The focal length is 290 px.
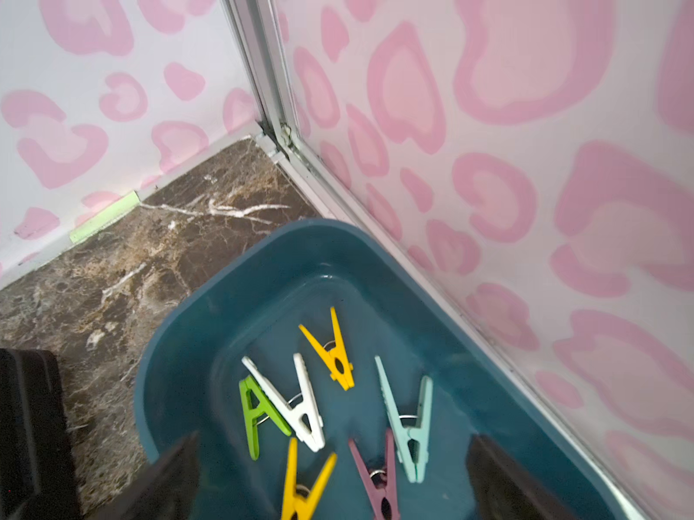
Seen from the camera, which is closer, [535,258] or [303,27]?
[535,258]

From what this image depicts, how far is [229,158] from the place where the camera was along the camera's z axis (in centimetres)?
30.9

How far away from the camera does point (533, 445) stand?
76 millimetres

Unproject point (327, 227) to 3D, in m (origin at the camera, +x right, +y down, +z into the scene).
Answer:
(-0.014, -0.020, 0.194)

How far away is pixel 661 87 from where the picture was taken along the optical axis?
0.331ft

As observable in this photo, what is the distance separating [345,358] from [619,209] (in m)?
0.17

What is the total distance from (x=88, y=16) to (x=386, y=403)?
33.9cm

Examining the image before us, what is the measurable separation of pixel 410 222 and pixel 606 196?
155mm

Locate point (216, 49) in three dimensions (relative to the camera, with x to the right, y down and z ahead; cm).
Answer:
(-12.7, -19.0, 27.5)

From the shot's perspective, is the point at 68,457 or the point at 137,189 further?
the point at 137,189

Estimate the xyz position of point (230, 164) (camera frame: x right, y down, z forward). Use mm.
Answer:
(-125, -95, 306)

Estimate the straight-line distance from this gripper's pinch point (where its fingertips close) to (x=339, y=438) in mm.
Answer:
121

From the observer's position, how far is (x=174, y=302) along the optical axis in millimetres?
244

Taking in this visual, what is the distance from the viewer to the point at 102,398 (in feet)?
0.70

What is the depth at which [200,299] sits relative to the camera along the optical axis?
0.17 meters

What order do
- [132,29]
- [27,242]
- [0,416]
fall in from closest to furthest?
[0,416] < [132,29] < [27,242]

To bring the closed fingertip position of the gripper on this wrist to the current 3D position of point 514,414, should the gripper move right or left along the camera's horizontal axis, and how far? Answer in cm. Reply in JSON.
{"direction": "right", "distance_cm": 9.3}

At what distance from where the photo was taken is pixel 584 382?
0.21m

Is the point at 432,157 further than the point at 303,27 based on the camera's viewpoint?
No

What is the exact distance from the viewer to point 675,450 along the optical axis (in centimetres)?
17.8

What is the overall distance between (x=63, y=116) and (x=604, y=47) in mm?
353

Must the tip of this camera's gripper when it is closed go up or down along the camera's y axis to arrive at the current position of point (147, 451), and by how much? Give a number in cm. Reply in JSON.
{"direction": "down", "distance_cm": 4.1}

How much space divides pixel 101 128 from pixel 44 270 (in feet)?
0.45

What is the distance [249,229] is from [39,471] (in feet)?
0.69

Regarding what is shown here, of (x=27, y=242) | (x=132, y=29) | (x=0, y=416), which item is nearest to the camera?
(x=0, y=416)

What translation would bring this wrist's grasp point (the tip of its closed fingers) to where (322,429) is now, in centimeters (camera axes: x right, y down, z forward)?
(-1.2, 5.8, 10.5)
